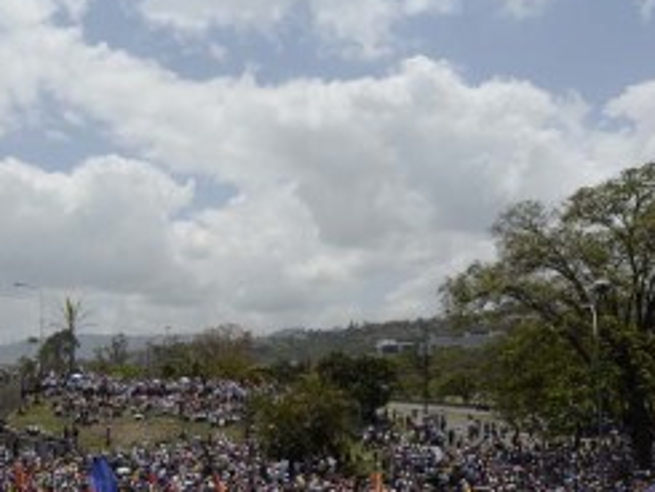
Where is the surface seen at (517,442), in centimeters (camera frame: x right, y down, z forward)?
(747, 795, 3925)

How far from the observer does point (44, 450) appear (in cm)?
4461

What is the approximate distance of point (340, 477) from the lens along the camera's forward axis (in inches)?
1428

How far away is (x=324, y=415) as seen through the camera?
41.3 m

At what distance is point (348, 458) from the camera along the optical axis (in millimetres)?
40899

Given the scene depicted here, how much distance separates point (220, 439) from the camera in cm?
4917

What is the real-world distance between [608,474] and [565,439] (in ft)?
22.0

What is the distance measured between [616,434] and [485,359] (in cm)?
594

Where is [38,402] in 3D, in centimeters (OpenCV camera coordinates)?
(-1949, 1055, 6252)

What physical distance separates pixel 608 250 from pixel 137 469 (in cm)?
1963

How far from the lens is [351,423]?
43679mm

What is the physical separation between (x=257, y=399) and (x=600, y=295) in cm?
1592

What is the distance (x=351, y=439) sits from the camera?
43.3 m

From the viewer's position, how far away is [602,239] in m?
38.7

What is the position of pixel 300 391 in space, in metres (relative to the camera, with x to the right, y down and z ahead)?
(-1.21, 6.46, 42.16)

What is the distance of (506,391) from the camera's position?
38.6 m
